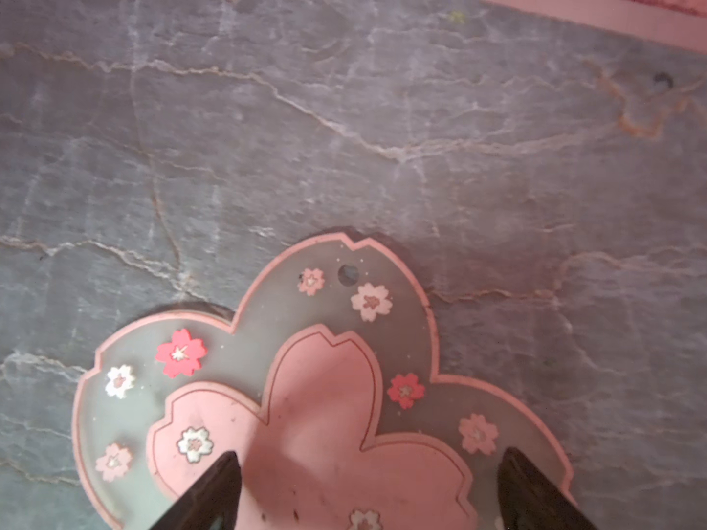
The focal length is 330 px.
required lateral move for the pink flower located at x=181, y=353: left
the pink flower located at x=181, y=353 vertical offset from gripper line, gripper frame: up 2 cm
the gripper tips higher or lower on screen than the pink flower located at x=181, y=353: lower
